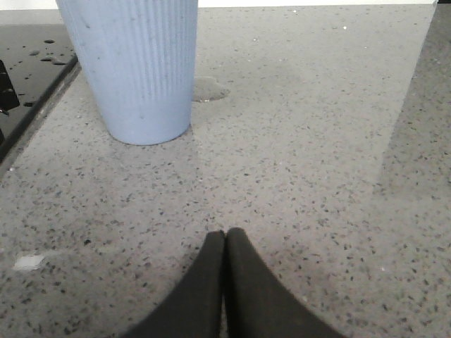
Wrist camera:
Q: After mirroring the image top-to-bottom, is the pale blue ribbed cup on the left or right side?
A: left
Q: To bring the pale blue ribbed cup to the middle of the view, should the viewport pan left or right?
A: left
